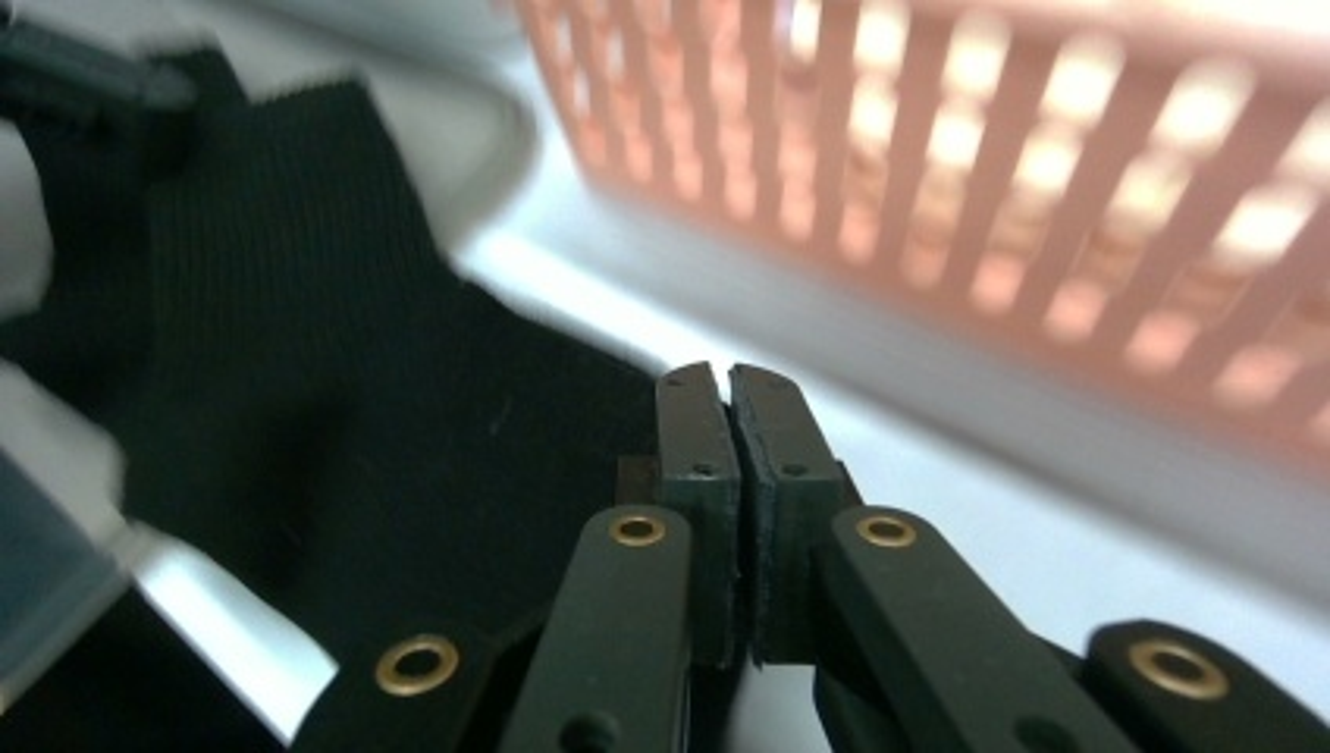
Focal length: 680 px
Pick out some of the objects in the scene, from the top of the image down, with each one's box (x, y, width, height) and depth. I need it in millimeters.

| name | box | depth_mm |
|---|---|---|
| pink plastic basket | [521, 0, 809, 480] | 105 |
| black cloth | [0, 50, 656, 700] | 166 |

